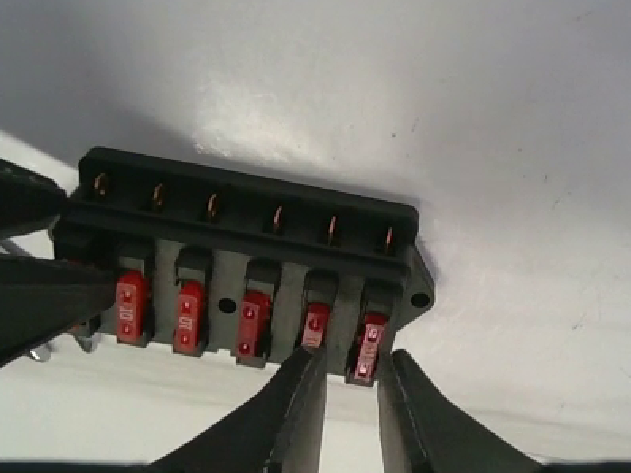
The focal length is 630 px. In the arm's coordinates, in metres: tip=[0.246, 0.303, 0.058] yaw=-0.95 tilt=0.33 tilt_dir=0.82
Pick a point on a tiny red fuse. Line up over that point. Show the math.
Tiny red fuse: pixel (374, 327)
Where the gripper would land: (346, 319)
Error right in the image ≈ 0.008 m
Error up in the image ≈ 0.002 m
Image right, in the arm's axes = (cos(yaw), sin(yaw)) = (cos(-0.95), sin(-0.95)) = (0.582, -0.813)
Image up, in the arm's axes = (-sin(yaw), cos(yaw)) = (0.813, 0.582)
Move = error right * image right + error up * image up = 0.008 * (0.582, -0.813) + 0.002 * (0.813, 0.582) = (0.006, -0.005) m
New position = tip + move = (0.246, 0.303) + (0.006, -0.005) = (0.252, 0.298) m
Length of the move = sqrt(0.006^2 + (-0.005)^2) = 0.008 m
Lined up before the move (within 0.02 m)? 0.008 < 0.02, so yes
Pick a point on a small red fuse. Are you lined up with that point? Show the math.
Small red fuse: pixel (254, 319)
Where the gripper would land: (346, 319)
Error right in the image ≈ -0.022 m
Error up in the image ≈ 0.003 m
Image right, in the arm's axes = (cos(yaw), sin(yaw)) = (cos(-0.95), sin(-0.95)) = (0.582, -0.813)
Image up, in the arm's axes = (-sin(yaw), cos(yaw)) = (0.813, 0.582)
Move = error right * image right + error up * image up = -0.022 * (0.582, -0.813) + 0.003 * (0.813, 0.582) = (-0.010, 0.020) m
New position = tip + move = (0.246, 0.303) + (-0.010, 0.020) = (0.236, 0.323) m
Length of the move = sqrt((-0.010)^2 + 0.020^2) = 0.022 m
Lined up (within 0.02 m)? 0.022 >= 0.02, so no
